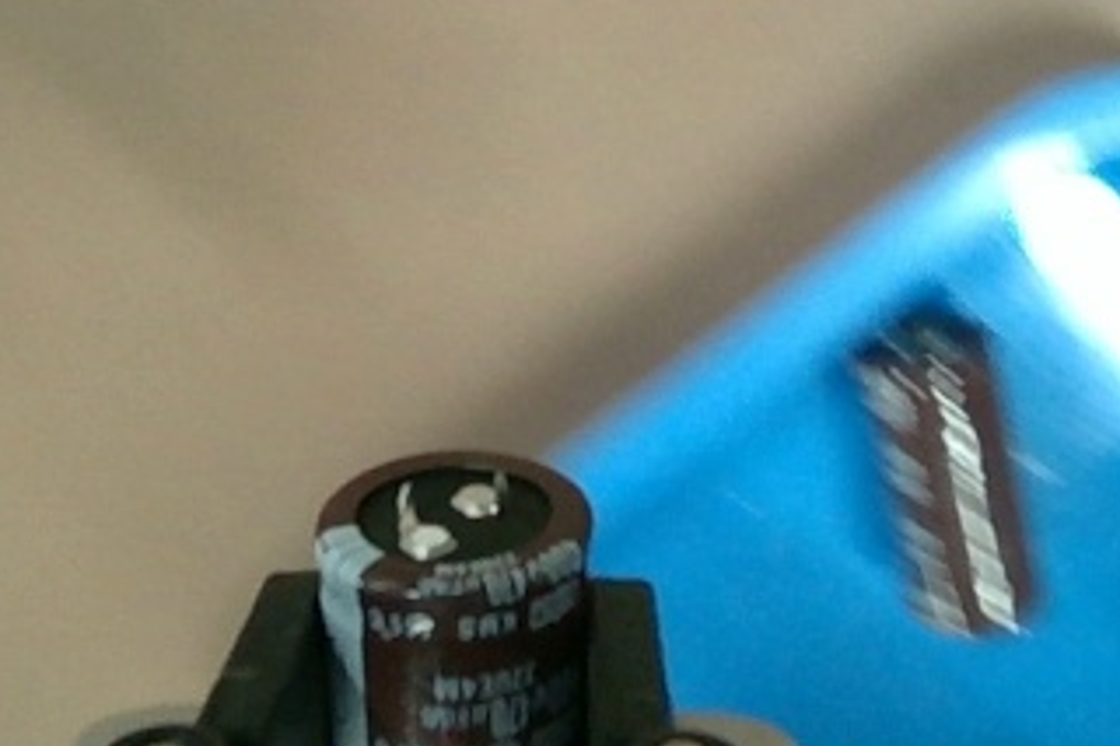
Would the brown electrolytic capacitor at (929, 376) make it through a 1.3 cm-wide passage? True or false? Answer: False
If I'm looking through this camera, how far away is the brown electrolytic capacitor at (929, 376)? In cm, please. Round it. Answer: Roughly 27 cm
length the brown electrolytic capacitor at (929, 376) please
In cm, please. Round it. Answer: Roughly 6 cm
